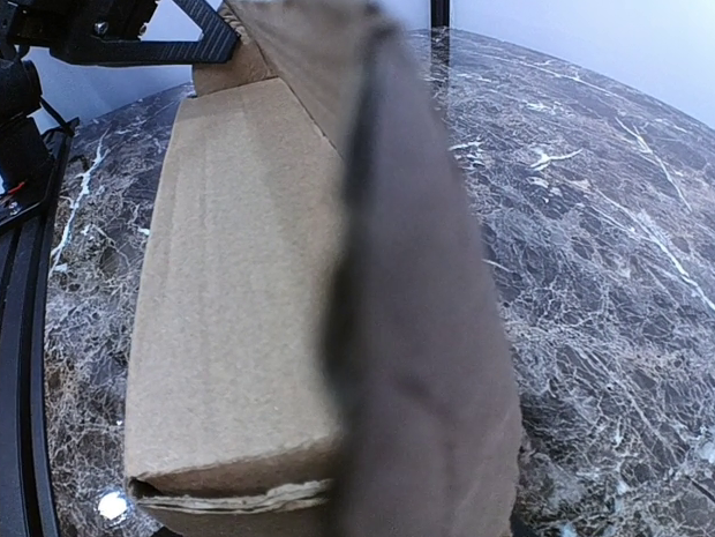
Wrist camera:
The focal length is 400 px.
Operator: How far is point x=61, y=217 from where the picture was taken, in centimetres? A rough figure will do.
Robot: About 27 centimetres
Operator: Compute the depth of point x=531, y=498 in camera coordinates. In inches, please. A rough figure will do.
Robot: About 5 inches
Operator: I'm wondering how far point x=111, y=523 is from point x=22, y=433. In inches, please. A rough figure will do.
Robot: About 3 inches
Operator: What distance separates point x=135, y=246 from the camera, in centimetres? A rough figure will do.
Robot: About 23 centimetres
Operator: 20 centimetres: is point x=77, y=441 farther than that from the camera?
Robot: No
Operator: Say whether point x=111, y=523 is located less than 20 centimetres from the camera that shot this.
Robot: Yes
